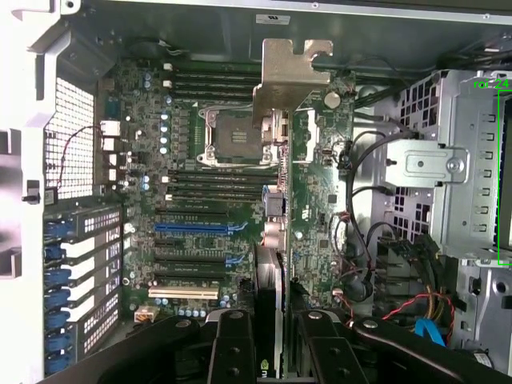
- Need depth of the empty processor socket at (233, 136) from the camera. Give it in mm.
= 390
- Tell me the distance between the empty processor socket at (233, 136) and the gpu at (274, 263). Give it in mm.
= 272
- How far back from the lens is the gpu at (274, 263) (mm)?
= 141
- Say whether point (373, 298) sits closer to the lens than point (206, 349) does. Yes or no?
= No
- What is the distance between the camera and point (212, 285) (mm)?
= 401
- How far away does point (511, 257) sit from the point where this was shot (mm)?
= 272
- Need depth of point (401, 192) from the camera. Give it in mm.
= 394
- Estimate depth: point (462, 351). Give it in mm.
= 321
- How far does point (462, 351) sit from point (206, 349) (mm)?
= 341
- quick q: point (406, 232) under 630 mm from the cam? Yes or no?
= Yes
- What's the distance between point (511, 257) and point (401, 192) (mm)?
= 141
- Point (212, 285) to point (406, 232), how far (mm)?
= 248
